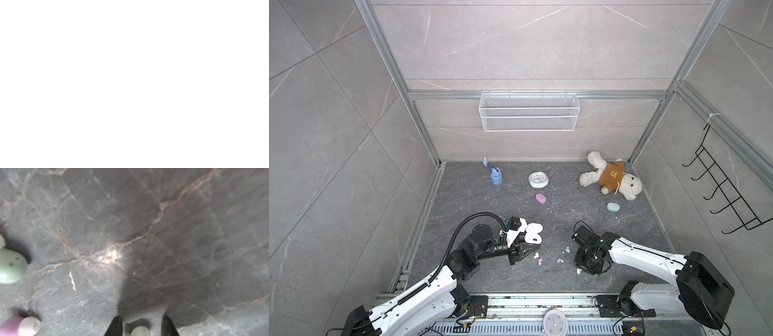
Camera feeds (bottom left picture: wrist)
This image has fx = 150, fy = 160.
**Question:** From where this photo was taken, how far away is the worktop at (191, 210)?
(A) 6.0 centimeters
(B) 9.4 centimeters
**Answer:** A

**Question:** Next, the distance between the spot at (160, 233) and the worktop at (191, 210).
**Answer:** 1.7 centimeters

**Question:** Find the depth of the spot at (13, 183).
(A) 1.9 centimeters
(B) 3.5 centimeters
(C) 6.6 centimeters
**Answer:** C

